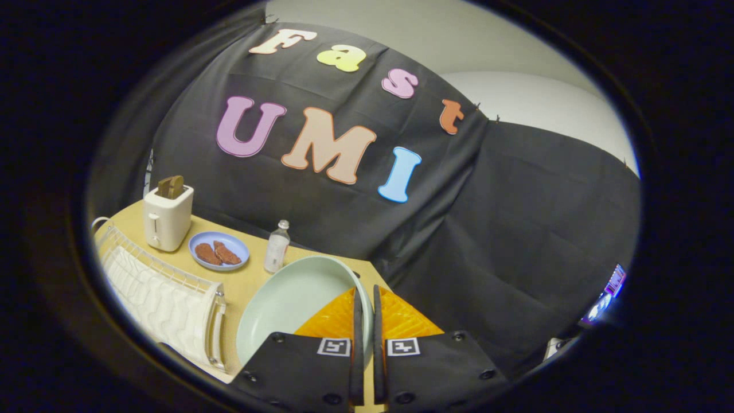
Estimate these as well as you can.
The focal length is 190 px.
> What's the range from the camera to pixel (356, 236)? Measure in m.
Looking through the camera, pixel (356, 236) is about 0.938 metres away.
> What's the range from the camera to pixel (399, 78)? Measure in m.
Looking through the camera, pixel (399, 78) is about 0.813 metres away.
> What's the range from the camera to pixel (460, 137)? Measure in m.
Looking through the camera, pixel (460, 137) is about 1.049 metres away.
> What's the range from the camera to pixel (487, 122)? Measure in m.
Looking through the camera, pixel (487, 122) is about 1.118 metres away.
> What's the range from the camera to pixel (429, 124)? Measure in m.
Looking through the camera, pixel (429, 124) is about 0.958 metres away.
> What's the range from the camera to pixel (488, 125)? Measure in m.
Looking through the camera, pixel (488, 125) is about 1.120 metres away.
